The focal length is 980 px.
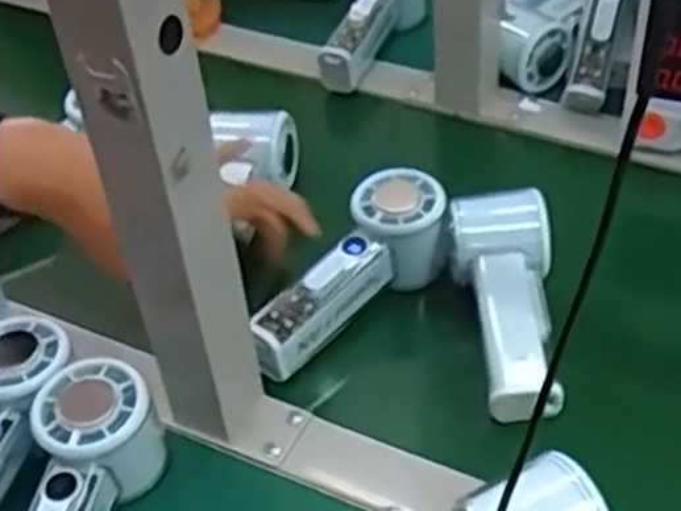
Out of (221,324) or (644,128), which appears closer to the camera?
(221,324)

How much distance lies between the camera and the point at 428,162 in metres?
0.81

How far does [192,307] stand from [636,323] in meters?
0.44

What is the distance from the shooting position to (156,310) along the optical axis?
501 mm

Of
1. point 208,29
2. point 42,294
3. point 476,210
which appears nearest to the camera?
point 476,210

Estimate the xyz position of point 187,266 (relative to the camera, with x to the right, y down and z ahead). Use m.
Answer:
(-0.071, 0.005, 0.463)

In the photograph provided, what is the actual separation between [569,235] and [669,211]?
0.08 meters

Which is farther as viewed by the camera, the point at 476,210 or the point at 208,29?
the point at 208,29

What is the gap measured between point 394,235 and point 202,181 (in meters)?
0.18

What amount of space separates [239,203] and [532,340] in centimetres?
18.4

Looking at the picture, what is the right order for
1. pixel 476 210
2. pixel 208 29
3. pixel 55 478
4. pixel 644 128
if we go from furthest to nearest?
1. pixel 208 29
2. pixel 644 128
3. pixel 476 210
4. pixel 55 478

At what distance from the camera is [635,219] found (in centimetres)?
76.7

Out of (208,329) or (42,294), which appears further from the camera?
(42,294)

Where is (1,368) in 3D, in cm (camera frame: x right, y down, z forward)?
(-17.7, 5.9, 52.6)

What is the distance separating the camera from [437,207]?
1.992 ft

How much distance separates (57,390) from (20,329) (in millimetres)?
52

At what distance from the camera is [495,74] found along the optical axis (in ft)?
2.50

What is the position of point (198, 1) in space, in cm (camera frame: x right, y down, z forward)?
(-12.3, -22.0, 86.4)

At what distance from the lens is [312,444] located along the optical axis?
1.790 ft

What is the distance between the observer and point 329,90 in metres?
0.81

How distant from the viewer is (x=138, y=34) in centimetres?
37.9

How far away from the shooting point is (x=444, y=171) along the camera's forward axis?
2.663 ft

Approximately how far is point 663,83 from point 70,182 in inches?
15.63
